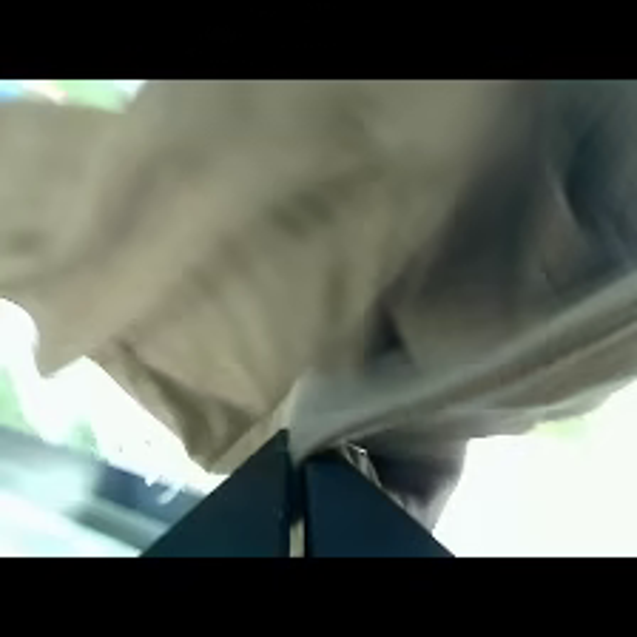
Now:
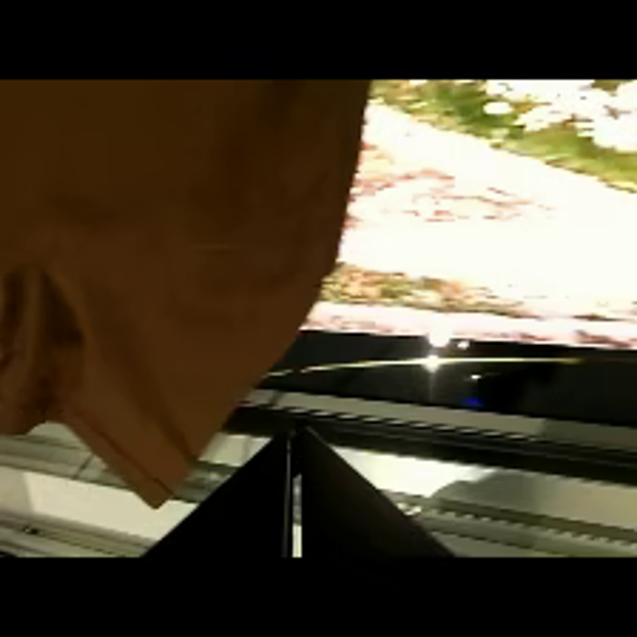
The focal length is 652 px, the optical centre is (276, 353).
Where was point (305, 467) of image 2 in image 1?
on the gripper
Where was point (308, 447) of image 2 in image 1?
on the gripper
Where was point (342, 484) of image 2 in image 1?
on the gripper
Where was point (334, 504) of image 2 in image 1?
on the gripper
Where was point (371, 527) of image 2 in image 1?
on the gripper
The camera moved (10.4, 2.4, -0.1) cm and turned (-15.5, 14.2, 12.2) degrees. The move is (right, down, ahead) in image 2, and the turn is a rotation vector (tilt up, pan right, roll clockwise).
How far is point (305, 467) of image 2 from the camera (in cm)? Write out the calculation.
Match in image 1: it moves with the camera, so can't triangulate
Depth by eye ≈ 18.1 cm
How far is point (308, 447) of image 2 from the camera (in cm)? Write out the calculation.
Match in image 1: it moves with the camera, so can't triangulate
Depth by eye ≈ 18.3 cm
